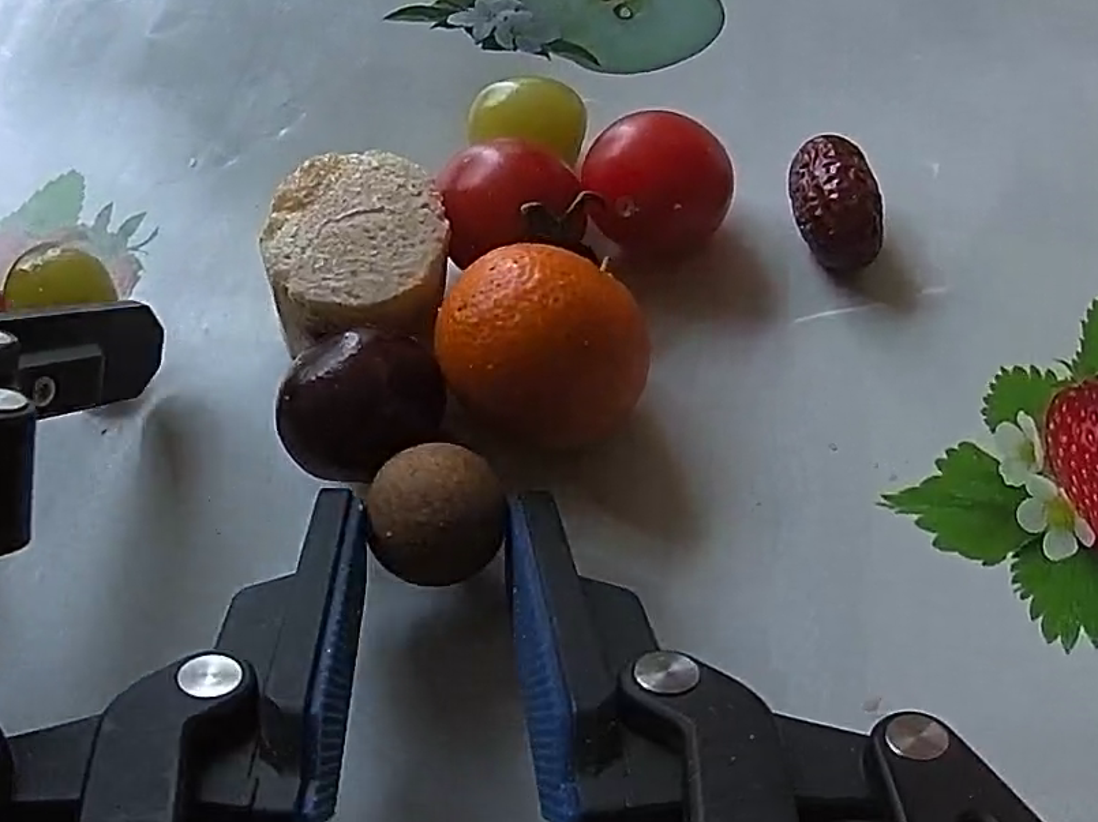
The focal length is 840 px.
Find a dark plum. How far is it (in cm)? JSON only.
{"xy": [360, 406], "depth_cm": 13.1}
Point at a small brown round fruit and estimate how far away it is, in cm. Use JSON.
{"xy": [438, 515], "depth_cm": 11.3}
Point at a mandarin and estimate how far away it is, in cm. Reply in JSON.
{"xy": [540, 345], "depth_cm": 12.5}
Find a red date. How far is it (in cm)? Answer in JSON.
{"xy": [838, 202], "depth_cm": 15.1}
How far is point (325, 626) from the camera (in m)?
0.09
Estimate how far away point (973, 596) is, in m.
0.11
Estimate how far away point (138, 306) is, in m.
0.15
